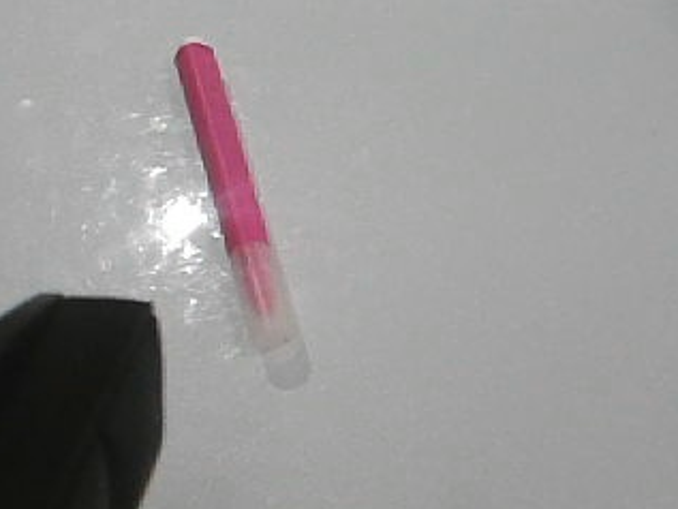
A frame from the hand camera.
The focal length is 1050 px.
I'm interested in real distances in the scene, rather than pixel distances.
Estimate the distance that separates point <95, 392> and point <120, 366>.

~0.005 m

how far is point <257, 375> from point <54, 244> in real life

~0.093 m

Can you measure point <274, 473> to point <546, 448>?

~0.088 m

What depth would a depth sensor at the camera report for point <411, 197>?

~0.390 m

